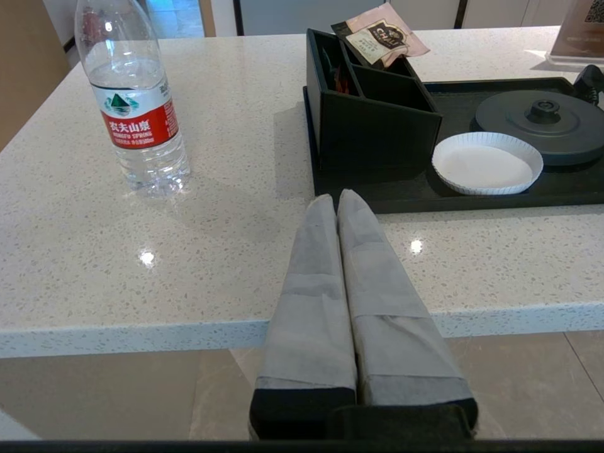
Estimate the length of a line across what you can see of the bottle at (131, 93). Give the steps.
Physical size ≈ 5.4 cm
Opposite edges: (97, 103), (167, 83)
Size in pixels = √((167 - 97)² + (103 - 83)²) = 73 px
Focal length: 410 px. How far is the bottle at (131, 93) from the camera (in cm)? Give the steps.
Depth = focal length · physical size / size in pixels = 410 · 5.4 / 73 = 30.3 cm
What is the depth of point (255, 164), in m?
0.444
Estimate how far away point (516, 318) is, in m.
0.310
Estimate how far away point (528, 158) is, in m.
0.414
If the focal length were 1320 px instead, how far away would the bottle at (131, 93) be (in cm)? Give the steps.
Depth = focal length · physical size / size in pixels = 1320 · 5.4 / 73 = 97.6 cm
